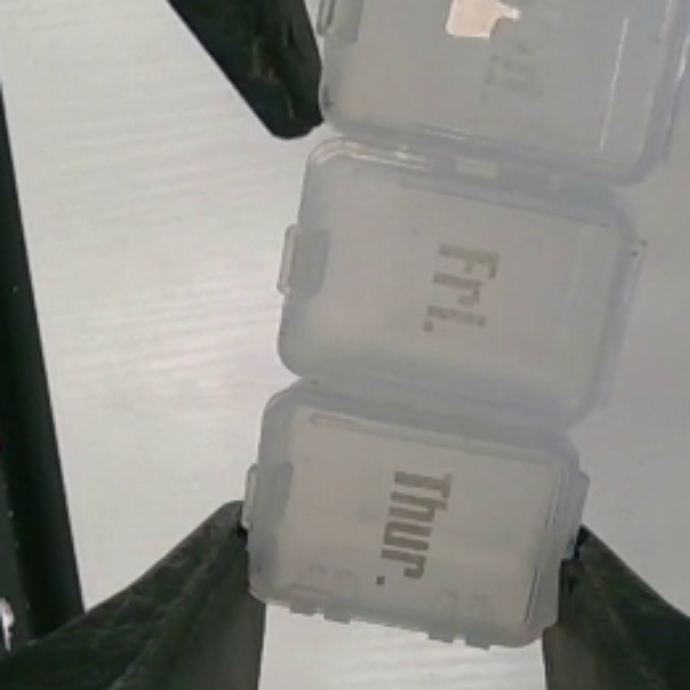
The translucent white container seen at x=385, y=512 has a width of 3 centimeters.
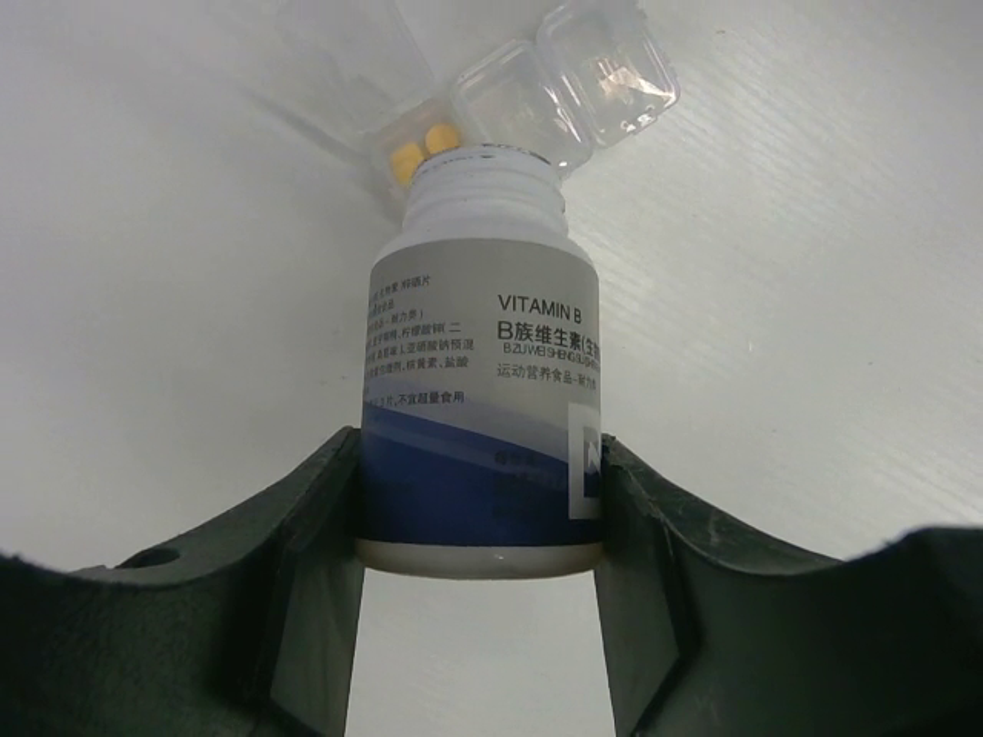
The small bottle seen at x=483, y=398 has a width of 5 centimeters.
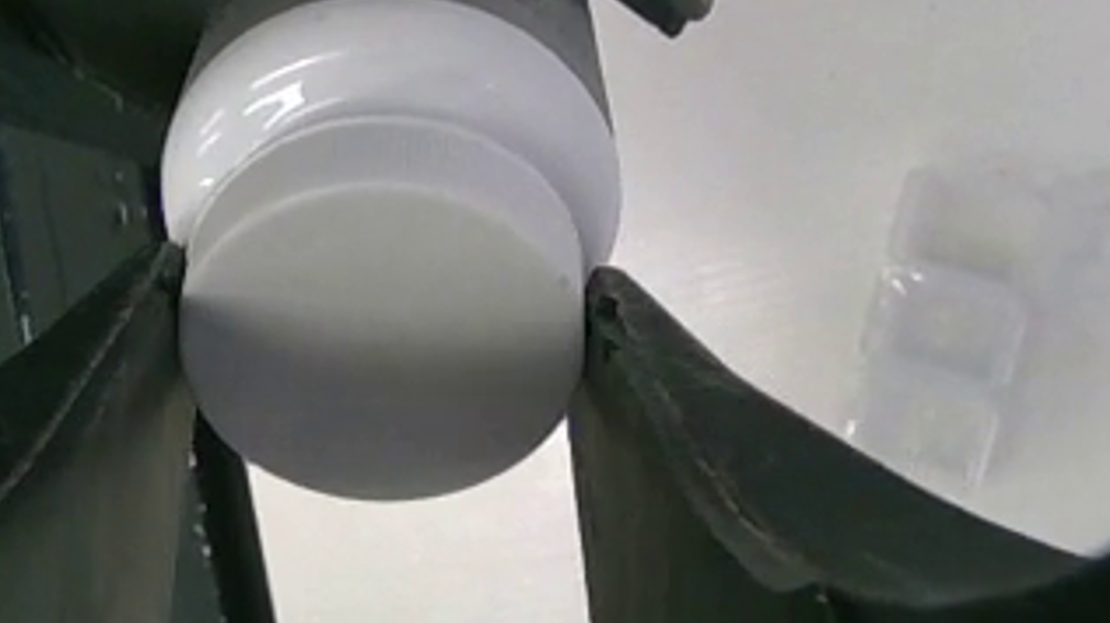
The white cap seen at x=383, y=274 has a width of 4 centimeters.
